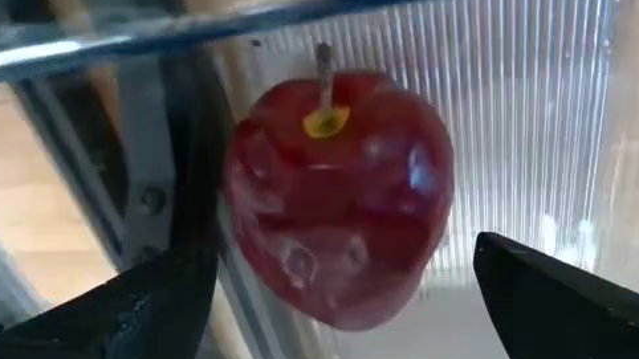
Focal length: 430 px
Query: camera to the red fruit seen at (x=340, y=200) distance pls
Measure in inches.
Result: 4.5 inches
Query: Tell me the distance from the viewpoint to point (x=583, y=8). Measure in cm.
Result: 13.1 centimeters
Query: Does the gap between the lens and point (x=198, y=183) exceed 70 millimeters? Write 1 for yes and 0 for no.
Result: 1
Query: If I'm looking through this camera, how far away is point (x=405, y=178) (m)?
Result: 0.113 meters
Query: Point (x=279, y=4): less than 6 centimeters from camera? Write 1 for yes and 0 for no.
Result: 0
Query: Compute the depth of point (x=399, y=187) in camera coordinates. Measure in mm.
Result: 113 millimeters
